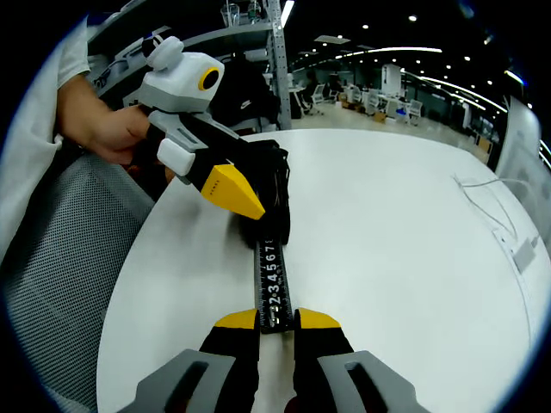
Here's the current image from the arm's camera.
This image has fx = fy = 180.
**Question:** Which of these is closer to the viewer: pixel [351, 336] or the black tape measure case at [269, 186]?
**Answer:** pixel [351, 336]

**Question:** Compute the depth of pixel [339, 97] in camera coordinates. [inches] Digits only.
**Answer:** 155.3

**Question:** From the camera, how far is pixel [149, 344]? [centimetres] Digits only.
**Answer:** 10.4

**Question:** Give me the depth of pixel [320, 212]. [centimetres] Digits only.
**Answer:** 21.5

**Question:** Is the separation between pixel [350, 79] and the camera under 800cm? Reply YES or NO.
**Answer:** YES

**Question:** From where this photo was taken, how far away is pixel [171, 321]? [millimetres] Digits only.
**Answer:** 126

